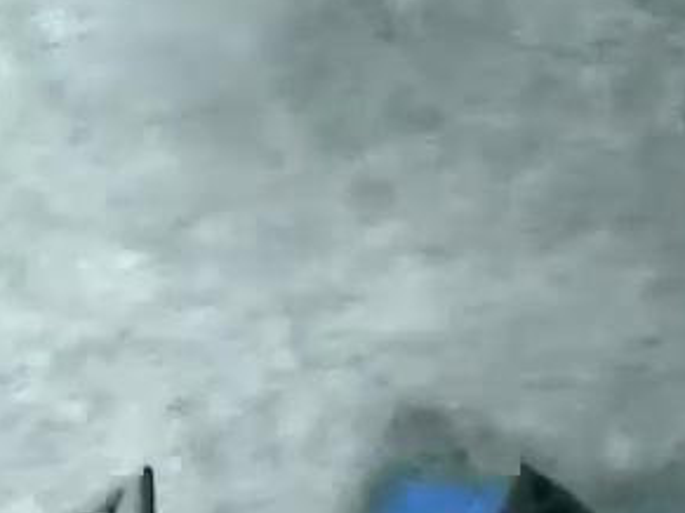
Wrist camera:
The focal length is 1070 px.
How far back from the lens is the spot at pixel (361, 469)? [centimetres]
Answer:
Approx. 17.1 cm
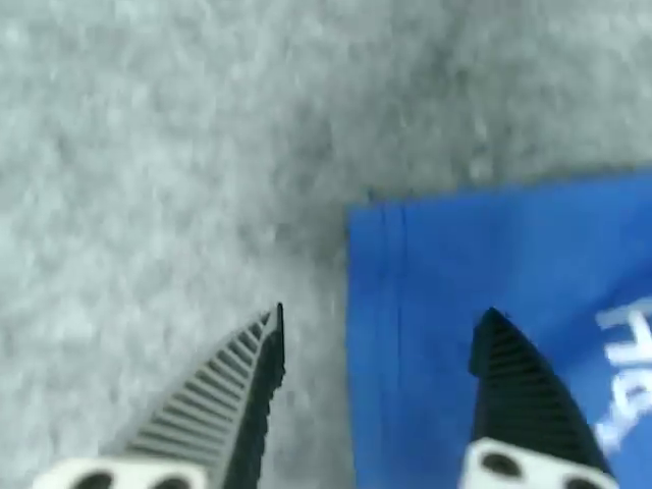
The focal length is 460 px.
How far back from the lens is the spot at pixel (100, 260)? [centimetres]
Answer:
Approx. 13.6 cm
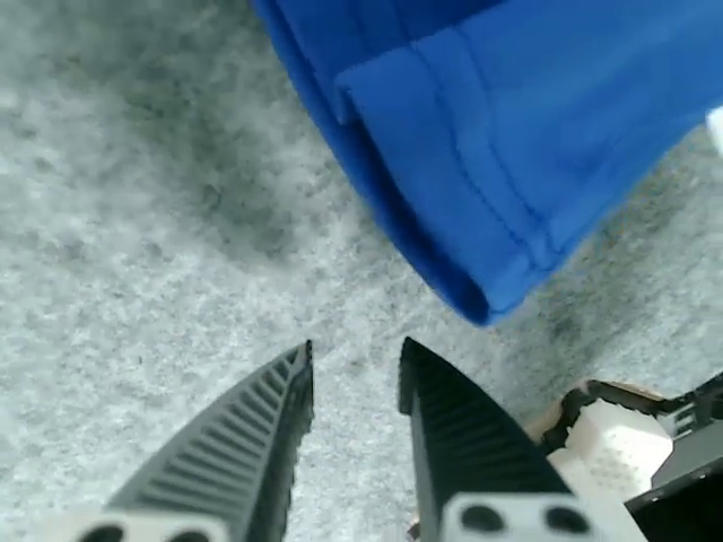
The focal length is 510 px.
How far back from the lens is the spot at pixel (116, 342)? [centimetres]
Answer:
Approx. 13.2 cm
